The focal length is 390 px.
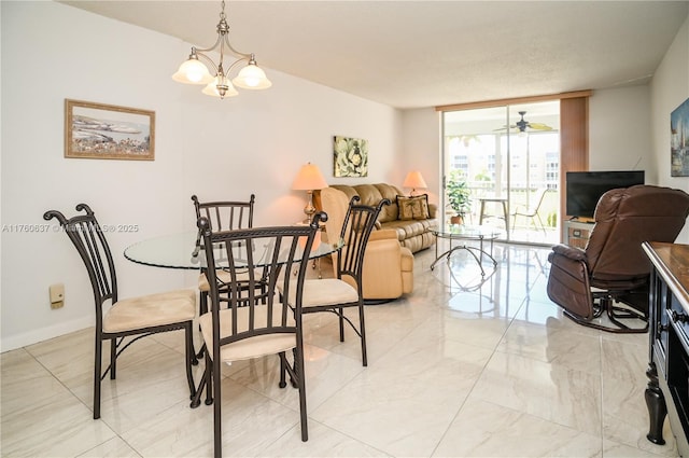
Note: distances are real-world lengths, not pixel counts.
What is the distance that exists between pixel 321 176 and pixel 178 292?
2.85m

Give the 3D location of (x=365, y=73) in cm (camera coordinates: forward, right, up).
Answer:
(470, 25, 188)

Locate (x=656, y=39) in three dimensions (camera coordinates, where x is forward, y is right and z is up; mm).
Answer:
(3609, 2895, 1760)

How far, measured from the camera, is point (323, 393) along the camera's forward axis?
2053mm

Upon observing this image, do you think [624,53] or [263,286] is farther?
[624,53]

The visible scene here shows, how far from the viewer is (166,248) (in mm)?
2303

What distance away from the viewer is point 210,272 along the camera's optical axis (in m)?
1.48

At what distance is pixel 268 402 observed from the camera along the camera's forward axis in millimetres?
1986

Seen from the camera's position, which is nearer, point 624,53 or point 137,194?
point 137,194

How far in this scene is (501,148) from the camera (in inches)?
266

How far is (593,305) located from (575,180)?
2.88 meters

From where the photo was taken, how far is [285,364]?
205 centimetres

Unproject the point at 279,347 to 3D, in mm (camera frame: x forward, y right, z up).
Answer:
(1679, -281, -512)

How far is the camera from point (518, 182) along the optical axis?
22.0ft

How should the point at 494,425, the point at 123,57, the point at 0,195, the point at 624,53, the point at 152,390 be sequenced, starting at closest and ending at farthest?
the point at 494,425 → the point at 152,390 → the point at 0,195 → the point at 123,57 → the point at 624,53

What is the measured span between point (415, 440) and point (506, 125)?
20.2ft

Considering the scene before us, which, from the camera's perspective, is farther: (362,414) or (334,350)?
(334,350)

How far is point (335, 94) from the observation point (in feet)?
18.3

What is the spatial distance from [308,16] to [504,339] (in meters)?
2.79

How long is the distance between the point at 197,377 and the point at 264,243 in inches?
35.8

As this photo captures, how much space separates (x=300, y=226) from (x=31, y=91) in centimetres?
243

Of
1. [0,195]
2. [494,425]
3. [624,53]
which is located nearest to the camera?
[494,425]

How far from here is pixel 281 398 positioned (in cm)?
202
